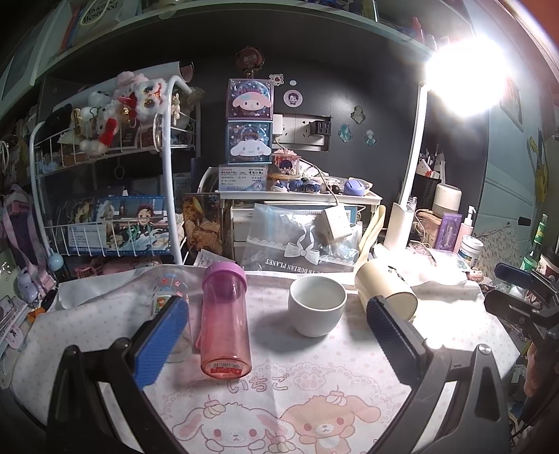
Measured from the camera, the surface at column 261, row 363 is 0.237m away.
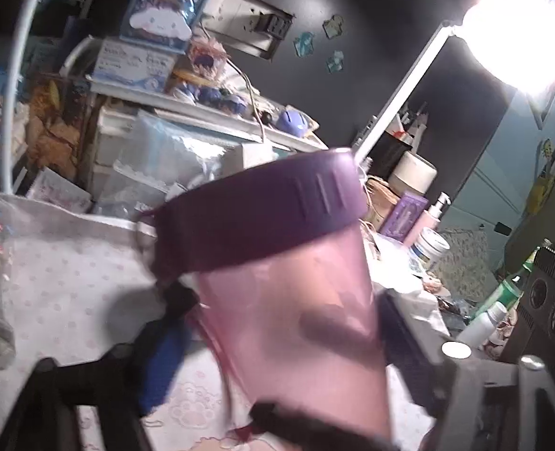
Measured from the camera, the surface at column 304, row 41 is 0.470m away.
